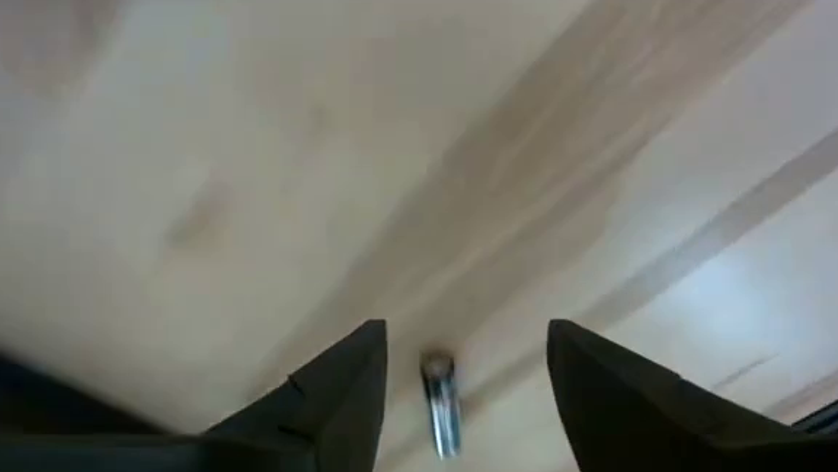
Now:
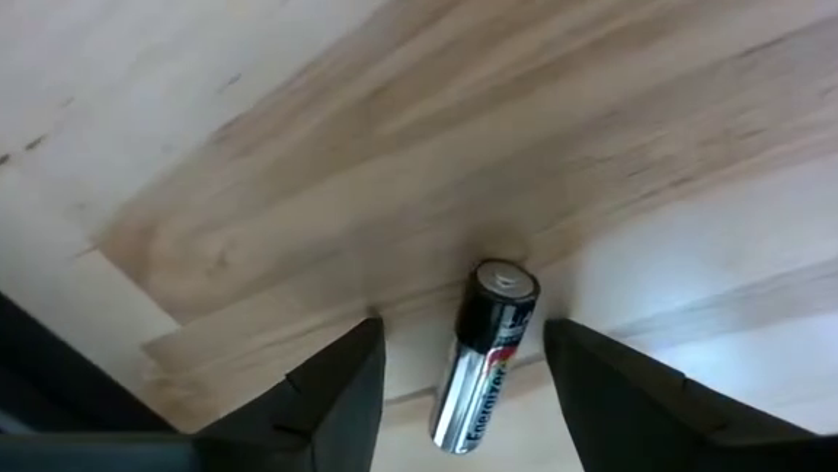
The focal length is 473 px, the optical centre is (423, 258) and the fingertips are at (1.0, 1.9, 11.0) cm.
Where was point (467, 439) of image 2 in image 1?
[451, 451]
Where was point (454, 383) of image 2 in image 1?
[434, 424]
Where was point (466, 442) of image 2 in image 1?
[451, 452]
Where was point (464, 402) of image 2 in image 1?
[442, 432]
